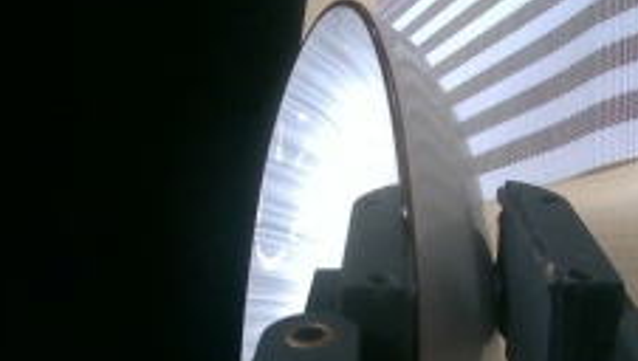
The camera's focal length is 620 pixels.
Checking the surface at (x=165, y=238) against the plate at (x=362, y=153), the farther from the camera turns out to be the surface at (x=165, y=238).
The distance from the camera to the surface at (x=546, y=334) is 3 in.
The range offset of the surface at (x=182, y=249) beyond the surface at (x=320, y=23) is 43 in.
The distance from the camera to the surface at (x=80, y=215) is 48 in.
The plate at (x=362, y=153) and the surface at (x=311, y=320) sit about 5 in from each other.
